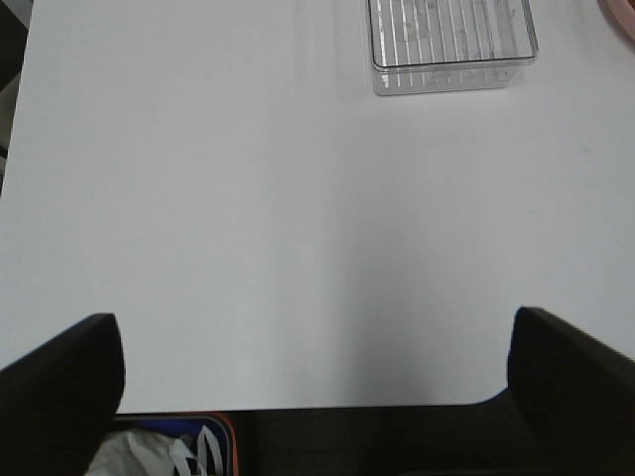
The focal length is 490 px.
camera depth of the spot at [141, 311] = 38.9 centimeters.
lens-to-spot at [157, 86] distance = 45.0 centimeters.
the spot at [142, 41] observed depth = 46.5 centimeters.
